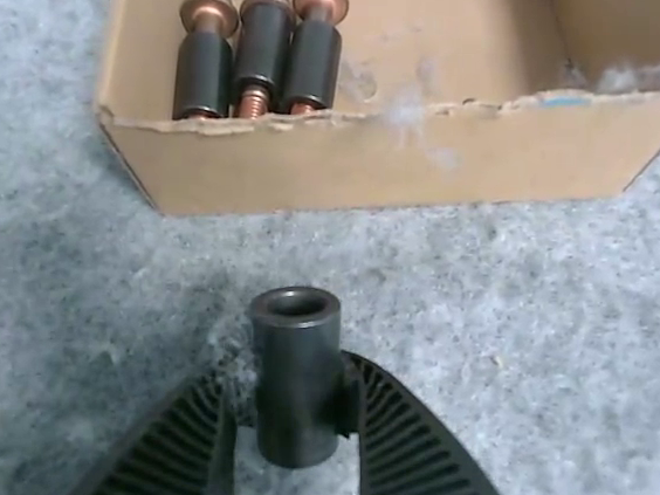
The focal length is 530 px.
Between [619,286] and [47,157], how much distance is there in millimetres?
198

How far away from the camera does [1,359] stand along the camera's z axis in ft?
0.508

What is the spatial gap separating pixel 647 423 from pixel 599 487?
0.076 ft

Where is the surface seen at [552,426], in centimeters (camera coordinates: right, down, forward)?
(6.1, 4.9, 14.4)

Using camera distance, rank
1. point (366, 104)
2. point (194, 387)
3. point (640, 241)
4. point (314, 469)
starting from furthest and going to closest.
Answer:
1. point (366, 104)
2. point (640, 241)
3. point (314, 469)
4. point (194, 387)

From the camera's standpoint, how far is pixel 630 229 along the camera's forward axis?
17.3 centimetres

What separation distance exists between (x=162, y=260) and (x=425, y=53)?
130 millimetres

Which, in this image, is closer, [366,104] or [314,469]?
[314,469]

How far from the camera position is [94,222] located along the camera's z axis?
17.7 cm

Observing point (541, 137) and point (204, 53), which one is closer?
point (541, 137)

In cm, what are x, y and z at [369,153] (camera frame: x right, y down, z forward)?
(1.1, -2.6, 14.7)

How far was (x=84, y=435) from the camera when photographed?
14.4 centimetres

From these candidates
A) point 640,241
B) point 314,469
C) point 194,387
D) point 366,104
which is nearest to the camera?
point 194,387

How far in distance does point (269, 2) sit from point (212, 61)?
3.2 cm

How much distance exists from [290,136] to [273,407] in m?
0.068

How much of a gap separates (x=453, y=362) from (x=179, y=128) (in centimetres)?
9.9

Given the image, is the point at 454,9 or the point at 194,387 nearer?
the point at 194,387

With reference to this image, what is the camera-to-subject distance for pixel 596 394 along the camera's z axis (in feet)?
0.485

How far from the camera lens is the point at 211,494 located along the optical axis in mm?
84

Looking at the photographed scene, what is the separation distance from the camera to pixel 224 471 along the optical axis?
94 mm

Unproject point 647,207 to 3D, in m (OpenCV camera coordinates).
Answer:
(0.105, -0.013, 0.177)

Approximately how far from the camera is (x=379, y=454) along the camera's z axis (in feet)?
0.300

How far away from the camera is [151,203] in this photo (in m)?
0.170
